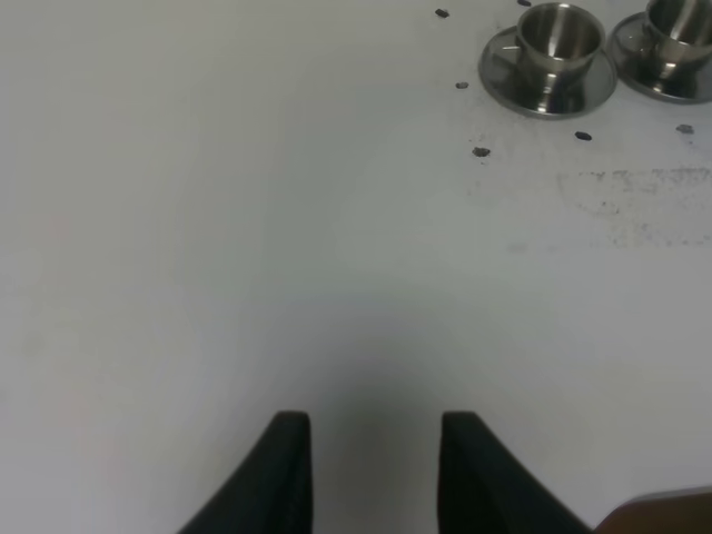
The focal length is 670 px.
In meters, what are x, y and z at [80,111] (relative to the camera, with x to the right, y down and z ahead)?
(-0.189, -0.107, 0.458)

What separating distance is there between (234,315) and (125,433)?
0.268 ft

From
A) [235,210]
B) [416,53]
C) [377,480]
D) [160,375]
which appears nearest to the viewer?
[377,480]

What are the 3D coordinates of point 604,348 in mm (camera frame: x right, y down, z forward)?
(132, 42, 369)

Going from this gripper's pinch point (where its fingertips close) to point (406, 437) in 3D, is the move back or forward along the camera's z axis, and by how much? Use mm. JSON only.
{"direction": "forward", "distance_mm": 214}

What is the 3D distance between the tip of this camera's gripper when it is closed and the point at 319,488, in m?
0.213

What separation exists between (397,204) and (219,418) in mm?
171

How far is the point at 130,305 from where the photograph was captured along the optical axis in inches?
14.71

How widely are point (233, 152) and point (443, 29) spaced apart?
0.199 meters

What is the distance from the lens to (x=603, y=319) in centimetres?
37.9

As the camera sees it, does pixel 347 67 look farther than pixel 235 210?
Yes

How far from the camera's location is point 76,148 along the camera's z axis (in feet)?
1.438

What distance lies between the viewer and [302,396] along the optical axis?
34.8 centimetres

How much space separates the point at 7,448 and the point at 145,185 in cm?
17.3

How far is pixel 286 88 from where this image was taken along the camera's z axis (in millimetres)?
480

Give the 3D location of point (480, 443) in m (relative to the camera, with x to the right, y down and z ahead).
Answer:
(0.019, 0.028, 0.108)

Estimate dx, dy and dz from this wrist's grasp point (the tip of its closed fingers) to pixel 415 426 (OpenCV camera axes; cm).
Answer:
(2.3, 4.8, 21.7)

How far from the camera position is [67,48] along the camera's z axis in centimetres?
49.5

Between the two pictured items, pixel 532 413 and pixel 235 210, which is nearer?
pixel 532 413

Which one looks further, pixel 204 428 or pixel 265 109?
pixel 265 109

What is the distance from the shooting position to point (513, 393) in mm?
353

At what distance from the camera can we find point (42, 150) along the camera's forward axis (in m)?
0.436

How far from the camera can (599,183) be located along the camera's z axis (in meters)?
0.438

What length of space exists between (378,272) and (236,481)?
30.4 centimetres

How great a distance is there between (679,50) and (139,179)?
0.371 meters

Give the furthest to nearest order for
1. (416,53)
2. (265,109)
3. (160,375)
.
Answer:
(416,53) → (265,109) → (160,375)

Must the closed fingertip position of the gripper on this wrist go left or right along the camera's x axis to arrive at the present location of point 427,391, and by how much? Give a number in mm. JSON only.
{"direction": "right", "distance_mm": 31}
